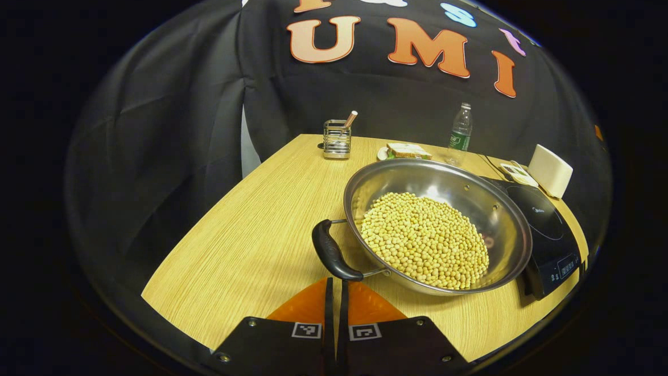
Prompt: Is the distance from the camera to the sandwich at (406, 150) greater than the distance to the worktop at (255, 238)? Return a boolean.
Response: True

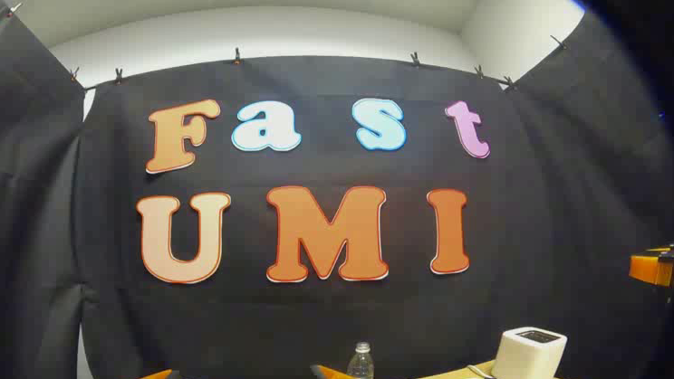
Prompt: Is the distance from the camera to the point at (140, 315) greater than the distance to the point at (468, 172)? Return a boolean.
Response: False

